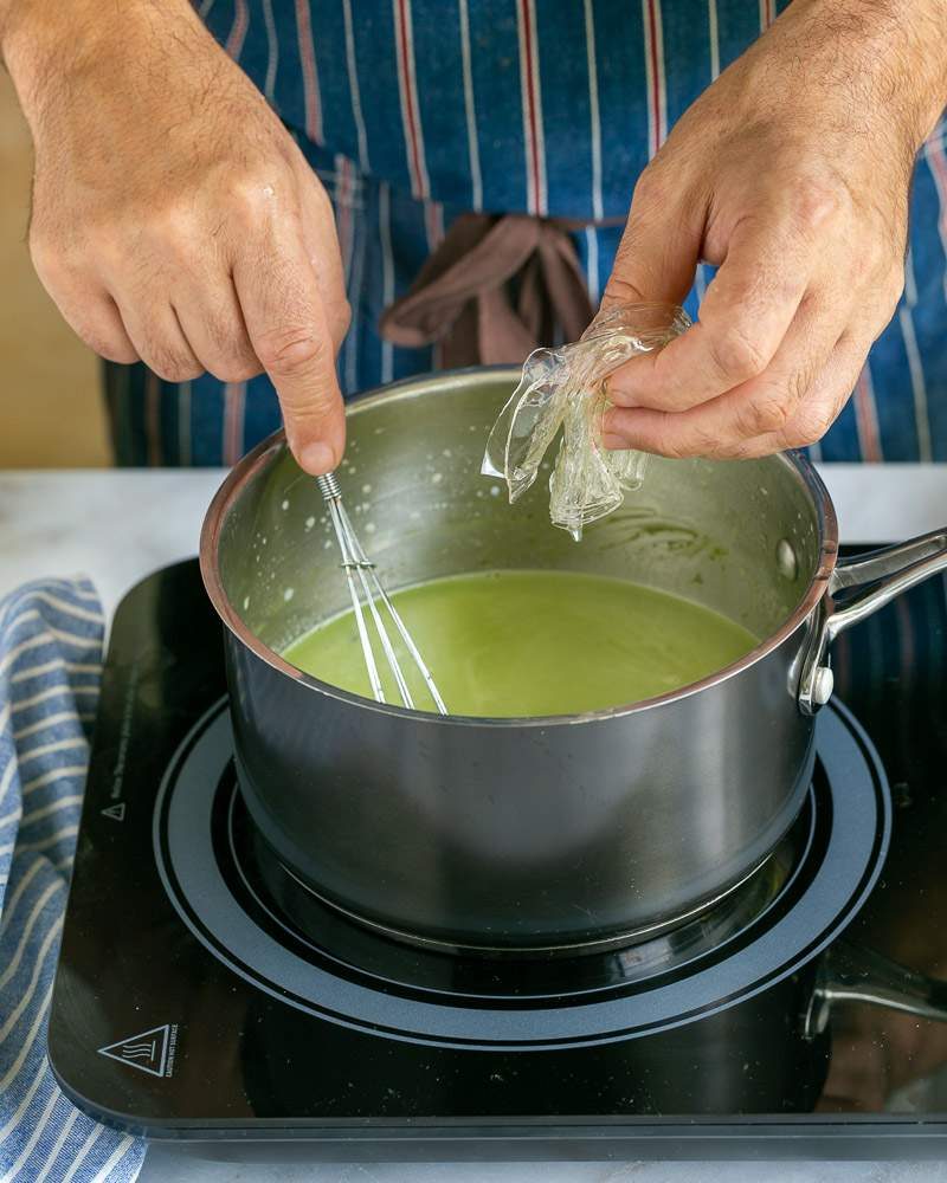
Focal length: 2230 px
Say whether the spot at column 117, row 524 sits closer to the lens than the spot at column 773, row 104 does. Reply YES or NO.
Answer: NO.
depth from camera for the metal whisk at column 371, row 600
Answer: 62.5 centimeters.
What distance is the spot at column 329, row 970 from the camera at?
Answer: 55.6 centimeters.
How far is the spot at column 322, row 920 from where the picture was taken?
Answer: 57.0 centimeters.
